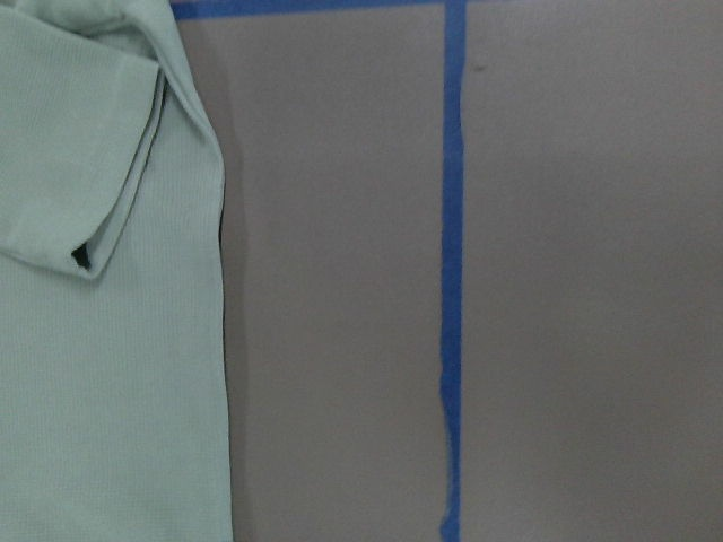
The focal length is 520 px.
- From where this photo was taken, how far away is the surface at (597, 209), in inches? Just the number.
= 9.4
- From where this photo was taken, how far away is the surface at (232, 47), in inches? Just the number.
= 10.4
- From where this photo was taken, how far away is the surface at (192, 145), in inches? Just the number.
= 10.4
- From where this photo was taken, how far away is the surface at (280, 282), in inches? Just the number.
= 10.2
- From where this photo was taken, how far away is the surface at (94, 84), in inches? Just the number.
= 10.7
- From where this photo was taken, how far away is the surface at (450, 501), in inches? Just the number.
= 9.7
